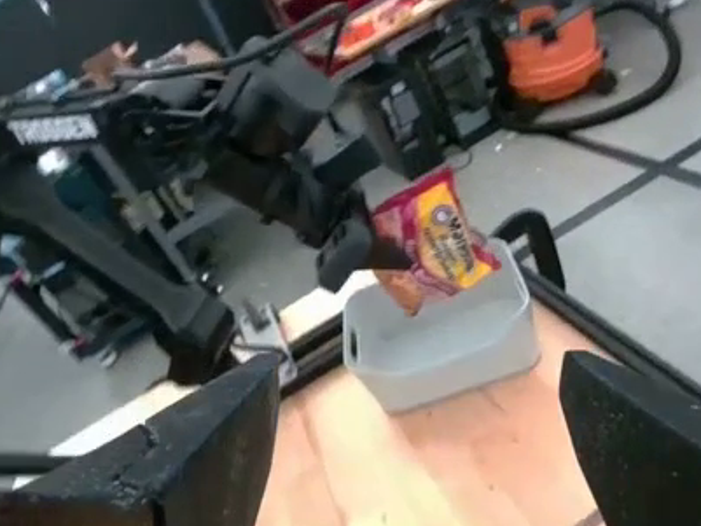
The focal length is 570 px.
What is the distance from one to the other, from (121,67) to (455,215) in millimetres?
2951

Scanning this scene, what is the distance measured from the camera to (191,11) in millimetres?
4235

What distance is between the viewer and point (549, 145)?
8.795 feet

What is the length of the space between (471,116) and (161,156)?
2.835m

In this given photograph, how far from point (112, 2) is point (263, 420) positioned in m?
4.787

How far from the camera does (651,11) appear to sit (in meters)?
2.851

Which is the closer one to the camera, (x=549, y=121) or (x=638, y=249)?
(x=638, y=249)

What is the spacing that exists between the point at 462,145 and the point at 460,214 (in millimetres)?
2663

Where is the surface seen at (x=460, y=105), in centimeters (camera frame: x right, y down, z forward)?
(59.6, -84.8, 306.0)

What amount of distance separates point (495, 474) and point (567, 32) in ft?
9.009

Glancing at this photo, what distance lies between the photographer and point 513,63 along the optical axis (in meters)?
2.886

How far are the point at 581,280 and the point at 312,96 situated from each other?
5.504ft

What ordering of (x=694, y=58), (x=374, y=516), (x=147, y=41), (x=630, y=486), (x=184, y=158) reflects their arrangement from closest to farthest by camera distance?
(x=630, y=486), (x=184, y=158), (x=374, y=516), (x=694, y=58), (x=147, y=41)

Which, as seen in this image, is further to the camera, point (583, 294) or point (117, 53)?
point (117, 53)

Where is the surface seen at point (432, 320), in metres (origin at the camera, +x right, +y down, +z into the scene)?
(0.099, 0.070, 0.677)

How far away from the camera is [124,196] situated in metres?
2.619

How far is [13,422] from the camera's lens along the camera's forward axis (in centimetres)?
271.6

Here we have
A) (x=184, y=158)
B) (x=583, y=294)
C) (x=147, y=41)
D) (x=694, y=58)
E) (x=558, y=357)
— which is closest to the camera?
(x=184, y=158)

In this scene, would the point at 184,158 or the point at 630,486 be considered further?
the point at 184,158

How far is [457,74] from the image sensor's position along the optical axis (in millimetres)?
2935

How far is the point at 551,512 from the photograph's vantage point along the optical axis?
44.1 cm

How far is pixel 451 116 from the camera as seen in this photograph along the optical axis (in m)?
3.047

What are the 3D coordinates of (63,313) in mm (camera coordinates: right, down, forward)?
(-1366, 244, 2704)
